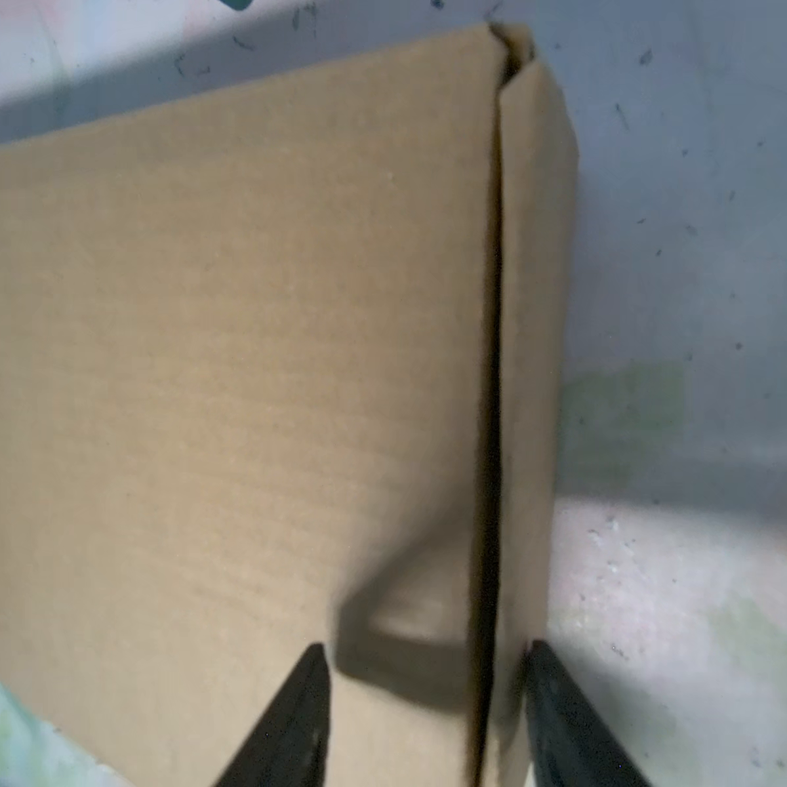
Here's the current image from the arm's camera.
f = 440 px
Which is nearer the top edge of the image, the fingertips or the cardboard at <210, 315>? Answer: The cardboard at <210, 315> is nearer the top of the image than the fingertips.
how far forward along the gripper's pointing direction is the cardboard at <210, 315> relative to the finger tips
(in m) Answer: Approx. 0.035 m.
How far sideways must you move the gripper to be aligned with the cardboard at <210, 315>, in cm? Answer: 4.5 cm to the left to line up with the cardboard at <210, 315>.
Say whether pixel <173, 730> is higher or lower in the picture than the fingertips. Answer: In the picture, pixel <173, 730> appears lower than the fingertips.
